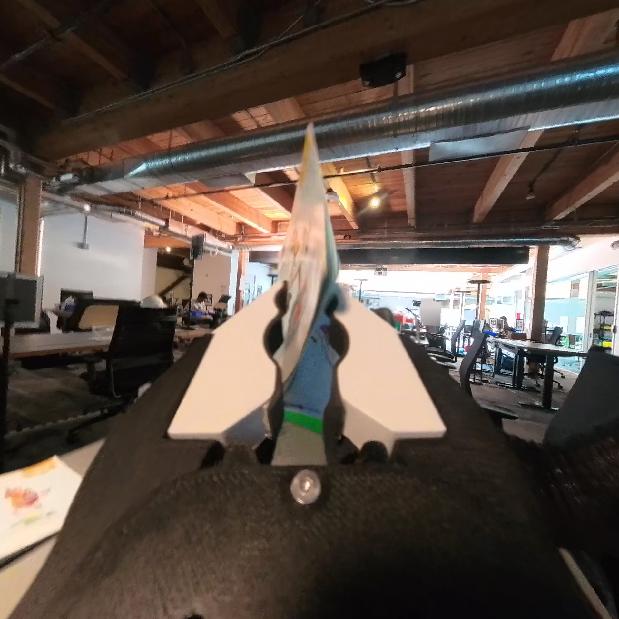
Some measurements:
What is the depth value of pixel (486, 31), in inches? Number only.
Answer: 63.6
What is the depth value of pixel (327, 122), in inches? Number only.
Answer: 90.8
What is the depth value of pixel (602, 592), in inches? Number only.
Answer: 22.1
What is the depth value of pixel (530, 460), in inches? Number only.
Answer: 14.6
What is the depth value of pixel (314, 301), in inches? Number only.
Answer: 4.4
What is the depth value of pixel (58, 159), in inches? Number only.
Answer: 145.8
